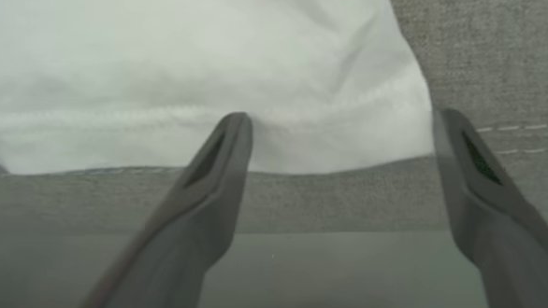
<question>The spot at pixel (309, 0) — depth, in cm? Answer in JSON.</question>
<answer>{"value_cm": 9.9}</answer>
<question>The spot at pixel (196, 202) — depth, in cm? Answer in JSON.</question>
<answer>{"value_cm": 7.9}</answer>
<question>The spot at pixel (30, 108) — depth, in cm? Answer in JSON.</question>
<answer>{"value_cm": 12.7}</answer>
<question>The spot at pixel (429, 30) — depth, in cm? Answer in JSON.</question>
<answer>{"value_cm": 10.2}</answer>
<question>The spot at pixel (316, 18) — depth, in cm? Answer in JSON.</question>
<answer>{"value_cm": 10.0}</answer>
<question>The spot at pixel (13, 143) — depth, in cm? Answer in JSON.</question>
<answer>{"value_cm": 13.2}</answer>
